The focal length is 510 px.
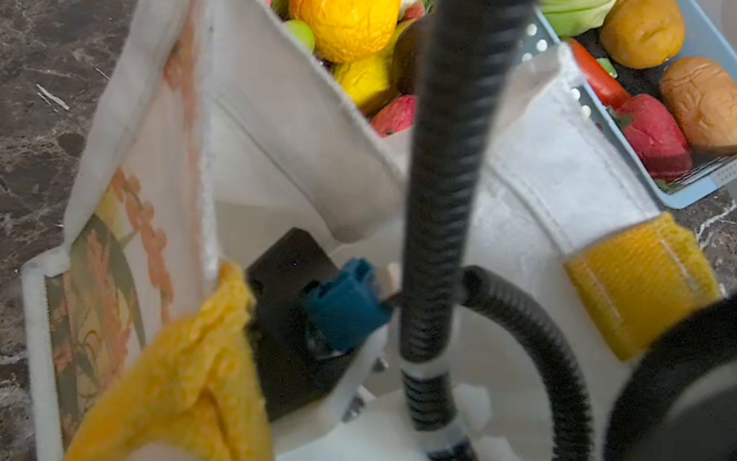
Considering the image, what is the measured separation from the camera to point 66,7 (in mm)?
329

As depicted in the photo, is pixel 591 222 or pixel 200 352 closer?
pixel 200 352

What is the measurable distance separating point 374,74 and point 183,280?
30.6 cm

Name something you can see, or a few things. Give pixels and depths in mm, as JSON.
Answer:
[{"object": "yellow handle", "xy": [168, 390], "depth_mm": 72}]

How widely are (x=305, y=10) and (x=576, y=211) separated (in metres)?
0.23

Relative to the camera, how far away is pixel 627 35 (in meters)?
0.53

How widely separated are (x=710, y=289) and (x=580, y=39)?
1.443ft

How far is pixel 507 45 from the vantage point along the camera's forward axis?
2.17 inches

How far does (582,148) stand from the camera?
165 millimetres

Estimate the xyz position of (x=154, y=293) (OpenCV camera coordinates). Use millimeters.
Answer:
(-50, 14, 111)

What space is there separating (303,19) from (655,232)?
241 mm

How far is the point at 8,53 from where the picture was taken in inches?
11.70

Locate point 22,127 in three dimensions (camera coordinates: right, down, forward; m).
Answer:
(-0.224, -0.062, 0.286)

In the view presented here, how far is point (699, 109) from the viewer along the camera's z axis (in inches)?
19.84

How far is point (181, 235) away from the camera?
9.6 cm

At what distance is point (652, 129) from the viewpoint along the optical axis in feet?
1.61
